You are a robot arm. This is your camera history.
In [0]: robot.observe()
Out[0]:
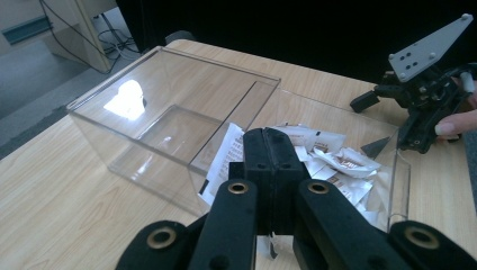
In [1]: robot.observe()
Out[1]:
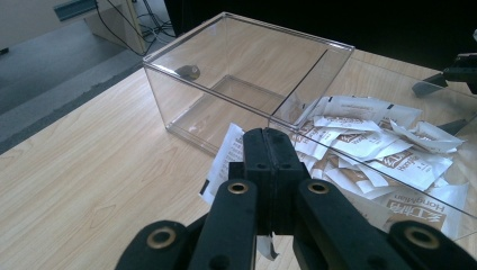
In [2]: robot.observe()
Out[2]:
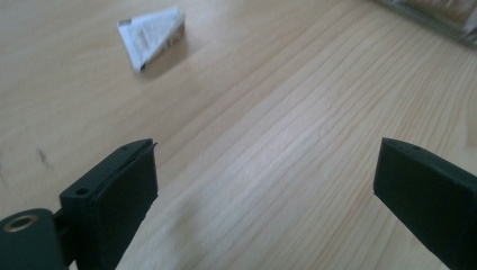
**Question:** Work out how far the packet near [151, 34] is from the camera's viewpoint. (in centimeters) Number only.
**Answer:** 17.3

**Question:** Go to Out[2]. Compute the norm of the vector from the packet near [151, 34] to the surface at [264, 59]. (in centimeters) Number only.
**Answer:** 8.3

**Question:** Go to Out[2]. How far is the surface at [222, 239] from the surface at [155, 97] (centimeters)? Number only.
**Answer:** 9.9

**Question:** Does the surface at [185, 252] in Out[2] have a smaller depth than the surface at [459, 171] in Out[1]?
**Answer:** Yes

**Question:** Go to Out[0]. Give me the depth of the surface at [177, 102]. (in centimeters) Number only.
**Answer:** 42.6

